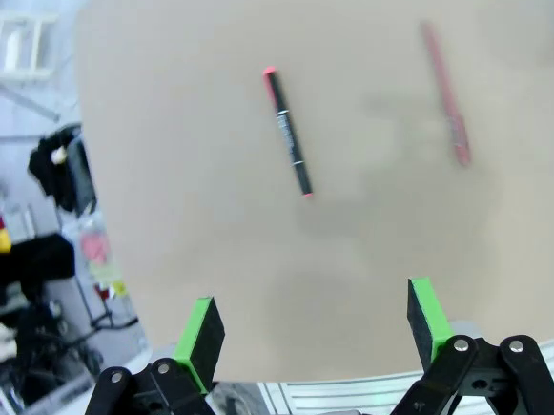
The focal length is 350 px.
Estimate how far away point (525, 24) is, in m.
0.261
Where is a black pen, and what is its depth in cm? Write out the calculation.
Pixel: (270, 74)
Opposite edges: (268, 67), (307, 196)
Size in pixels = sqrt((307 - 268)**2 + (196 - 67)**2) = 135 px
Physical size ~ 13.6 cm
Distance = focal length * physical size / size in pixels = 350 * 13.6 / 135 = 35.3 cm
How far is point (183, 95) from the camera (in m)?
0.370
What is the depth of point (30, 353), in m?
1.854
